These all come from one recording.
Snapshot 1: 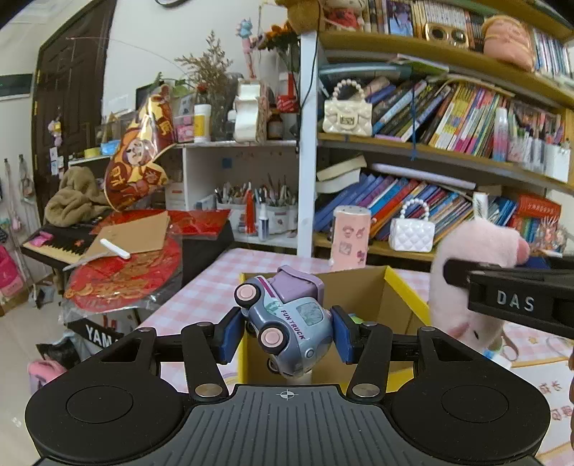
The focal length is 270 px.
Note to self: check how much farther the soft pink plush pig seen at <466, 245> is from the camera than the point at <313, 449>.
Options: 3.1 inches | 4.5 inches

4.5 inches

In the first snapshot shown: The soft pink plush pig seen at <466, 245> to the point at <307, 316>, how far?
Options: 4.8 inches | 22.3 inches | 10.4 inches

4.8 inches

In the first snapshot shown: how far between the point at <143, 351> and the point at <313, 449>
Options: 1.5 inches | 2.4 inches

2.4 inches

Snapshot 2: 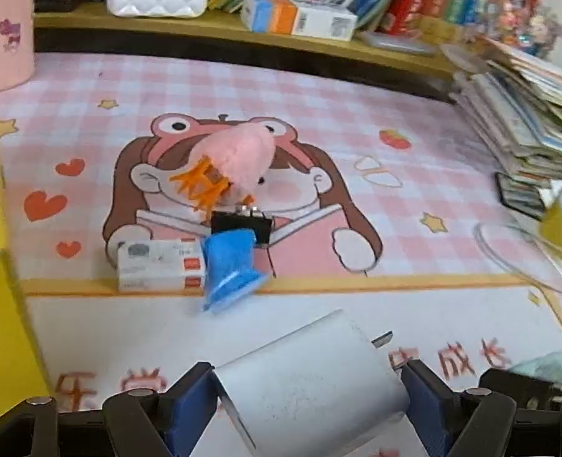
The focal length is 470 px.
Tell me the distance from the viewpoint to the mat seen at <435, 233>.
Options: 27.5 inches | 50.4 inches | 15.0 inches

15.0 inches

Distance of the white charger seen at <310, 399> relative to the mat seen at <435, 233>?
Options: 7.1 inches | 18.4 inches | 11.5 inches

11.5 inches

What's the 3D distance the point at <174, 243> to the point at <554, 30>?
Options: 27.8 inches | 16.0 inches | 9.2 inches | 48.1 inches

27.8 inches

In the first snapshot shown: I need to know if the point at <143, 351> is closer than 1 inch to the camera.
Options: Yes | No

No

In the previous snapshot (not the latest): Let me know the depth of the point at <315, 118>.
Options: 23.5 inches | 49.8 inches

23.5 inches

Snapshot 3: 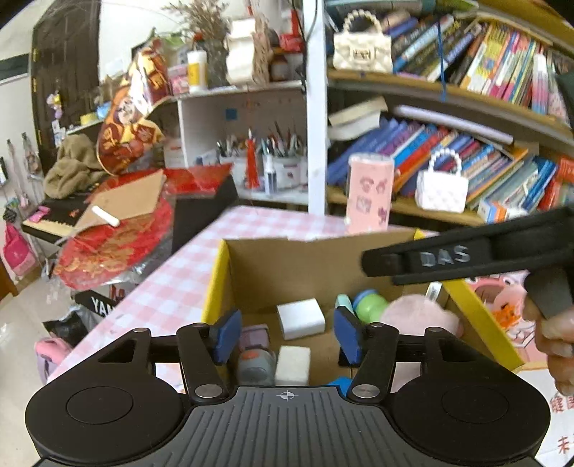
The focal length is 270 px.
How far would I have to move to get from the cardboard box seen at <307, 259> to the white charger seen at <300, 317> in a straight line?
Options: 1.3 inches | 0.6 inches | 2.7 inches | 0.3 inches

2.7 inches

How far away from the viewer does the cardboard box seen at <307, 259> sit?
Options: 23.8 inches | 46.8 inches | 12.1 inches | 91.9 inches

12.1 inches

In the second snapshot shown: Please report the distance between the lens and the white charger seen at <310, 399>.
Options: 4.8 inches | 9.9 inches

4.8 inches

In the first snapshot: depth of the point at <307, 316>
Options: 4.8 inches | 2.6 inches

4.8 inches

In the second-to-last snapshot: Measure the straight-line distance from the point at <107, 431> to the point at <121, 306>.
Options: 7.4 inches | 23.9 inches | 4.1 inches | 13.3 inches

7.4 inches

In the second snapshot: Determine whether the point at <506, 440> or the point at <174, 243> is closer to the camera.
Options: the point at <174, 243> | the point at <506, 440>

the point at <506, 440>

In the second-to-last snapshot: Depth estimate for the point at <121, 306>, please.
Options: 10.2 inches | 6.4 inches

10.2 inches

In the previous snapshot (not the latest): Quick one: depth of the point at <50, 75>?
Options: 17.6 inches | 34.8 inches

17.6 inches

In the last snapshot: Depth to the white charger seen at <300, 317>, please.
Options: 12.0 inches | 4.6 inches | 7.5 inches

12.0 inches

